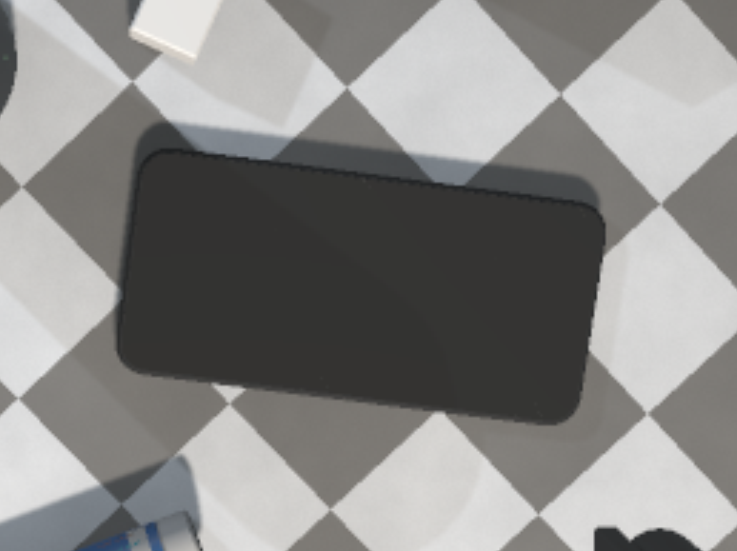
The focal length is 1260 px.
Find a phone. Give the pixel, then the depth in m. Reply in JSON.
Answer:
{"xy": [358, 286], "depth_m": 0.423}

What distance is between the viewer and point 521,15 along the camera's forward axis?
434 millimetres

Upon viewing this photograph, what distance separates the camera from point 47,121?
40.8 cm

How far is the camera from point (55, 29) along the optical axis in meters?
0.406

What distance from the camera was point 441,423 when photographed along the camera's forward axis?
17.34 inches
